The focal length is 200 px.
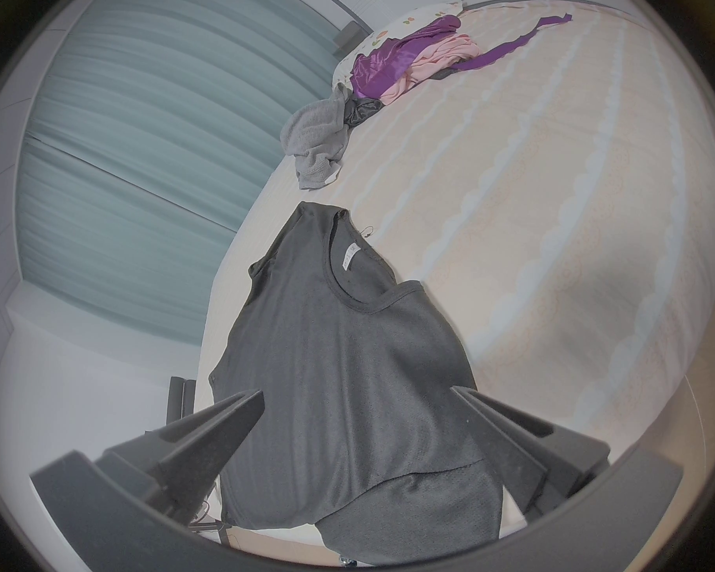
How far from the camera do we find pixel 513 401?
9.2 cm

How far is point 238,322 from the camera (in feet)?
1.413

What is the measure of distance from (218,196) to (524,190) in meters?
1.735

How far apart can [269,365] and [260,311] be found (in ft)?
0.409

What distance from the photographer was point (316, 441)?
17.0 centimetres

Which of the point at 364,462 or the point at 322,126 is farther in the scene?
the point at 322,126

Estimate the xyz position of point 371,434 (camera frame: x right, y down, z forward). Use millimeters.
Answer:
(12, 116, 137)

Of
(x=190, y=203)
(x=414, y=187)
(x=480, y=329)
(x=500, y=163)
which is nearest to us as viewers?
(x=480, y=329)

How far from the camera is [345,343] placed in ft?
0.636

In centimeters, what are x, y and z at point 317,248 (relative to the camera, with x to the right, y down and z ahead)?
(-5.9, -5.6, 29.3)

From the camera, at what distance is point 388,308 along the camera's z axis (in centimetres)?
17.2

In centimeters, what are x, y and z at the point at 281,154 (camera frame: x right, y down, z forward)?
(-54.8, -95.8, 127.2)

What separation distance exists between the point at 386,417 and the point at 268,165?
65.12 inches

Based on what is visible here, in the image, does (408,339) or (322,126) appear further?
(322,126)

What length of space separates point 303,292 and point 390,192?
177 mm

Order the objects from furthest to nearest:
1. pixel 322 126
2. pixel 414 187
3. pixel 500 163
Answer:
pixel 322 126 → pixel 414 187 → pixel 500 163

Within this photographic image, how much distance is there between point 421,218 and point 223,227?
1.727 m

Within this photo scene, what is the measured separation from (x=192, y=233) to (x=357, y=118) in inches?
64.34

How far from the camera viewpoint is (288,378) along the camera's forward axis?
0.242 metres

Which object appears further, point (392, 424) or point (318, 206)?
point (318, 206)

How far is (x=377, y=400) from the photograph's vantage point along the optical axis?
0.147 metres

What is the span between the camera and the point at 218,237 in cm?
144.9

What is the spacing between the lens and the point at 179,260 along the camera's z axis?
4.599ft
